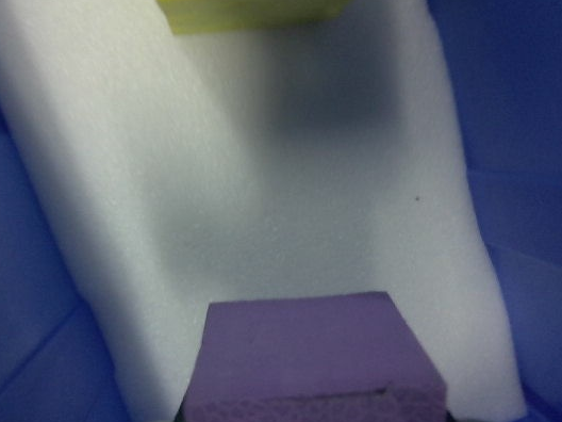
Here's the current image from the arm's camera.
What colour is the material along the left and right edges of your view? Blue.
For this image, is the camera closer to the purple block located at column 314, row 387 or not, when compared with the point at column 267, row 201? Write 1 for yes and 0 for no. 1
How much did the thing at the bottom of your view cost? I can't tell its price.
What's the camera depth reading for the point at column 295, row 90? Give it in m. 0.202
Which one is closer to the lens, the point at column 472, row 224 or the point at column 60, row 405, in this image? point at column 60, row 405
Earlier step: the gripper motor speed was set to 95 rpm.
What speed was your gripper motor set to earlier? 95 rpm.
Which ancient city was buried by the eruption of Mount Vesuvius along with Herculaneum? Pompeii was buried in that eruption, in AD 79.
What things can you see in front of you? I can see a purple block, part of a yellow object and a white foam-like pad with smooth material on either side.
